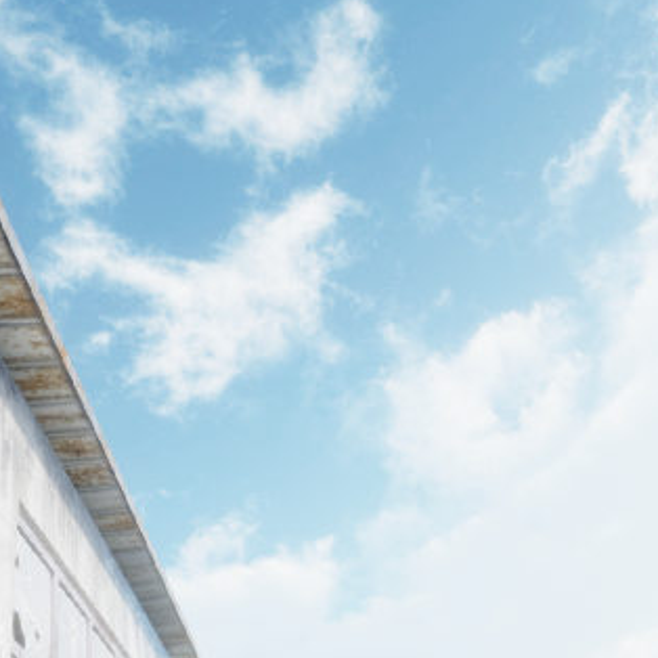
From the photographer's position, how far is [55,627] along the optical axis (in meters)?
5.79

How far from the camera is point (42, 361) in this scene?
578cm

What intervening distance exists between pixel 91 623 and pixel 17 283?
3.67 meters

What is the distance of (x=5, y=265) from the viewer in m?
5.08

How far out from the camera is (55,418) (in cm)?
630

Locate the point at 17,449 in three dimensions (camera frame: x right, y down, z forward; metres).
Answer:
(-2.31, 0.99, 5.62)

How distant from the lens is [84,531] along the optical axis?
717 centimetres

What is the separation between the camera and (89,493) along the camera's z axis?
7.22 meters

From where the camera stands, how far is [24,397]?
6068mm

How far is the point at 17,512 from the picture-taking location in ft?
18.0

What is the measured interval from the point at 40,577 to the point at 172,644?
121 inches

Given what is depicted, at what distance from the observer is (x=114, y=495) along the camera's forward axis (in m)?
7.30

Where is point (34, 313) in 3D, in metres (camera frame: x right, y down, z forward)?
(-2.06, -0.05, 5.41)

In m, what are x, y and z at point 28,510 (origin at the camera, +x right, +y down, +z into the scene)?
(-2.24, 1.45, 5.55)

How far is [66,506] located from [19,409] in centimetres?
126

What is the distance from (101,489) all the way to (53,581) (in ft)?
4.12

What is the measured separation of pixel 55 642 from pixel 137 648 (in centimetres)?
322
